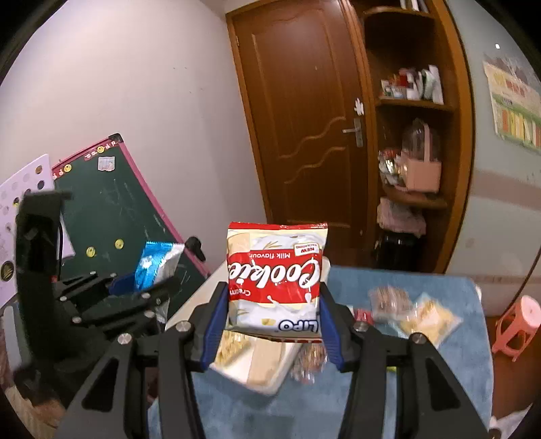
Operator: depth of the spot at pixel column 407, row 276
Measure in metres. Answer in a sentence.
Robot: I'd estimate 0.448 m.
Operator: Measure the straight-line distance from the spot at pixel column 407, row 276 to the spot at pixel column 337, row 248. Measure in metres. Answer in a sentence.
Robot: I'd say 1.221 m.
Operator: How far is the spot at pixel column 189, row 262 from where the picture was taken (metres)? Answer in a sentence.
Robot: The camera is 0.718 m from the spot at pixel column 189, row 262.
Operator: Between the spot at pixel column 441, row 204 and the spot at pixel column 337, row 248, which is nearer the lens? Answer in a sentence.
Robot: The spot at pixel column 441, row 204 is closer.
Operator: How far away does the spot at pixel column 171, row 311 sit from the point where this was shot (metres)? Answer in a sentence.
Robot: The spot at pixel column 171, row 311 sits about 0.618 m away.
Operator: Which is nearer to us in this shot, the spot at pixel column 194, row 146 or the spot at pixel column 293, row 262? Answer in a sentence.
Robot: The spot at pixel column 293, row 262 is in front.
Operator: What is the distance between the spot at pixel column 441, row 204 and the spot at pixel column 171, row 311, measured point to point (metres)? Tell me briefly.
Robot: Straight line: 1.127 m.
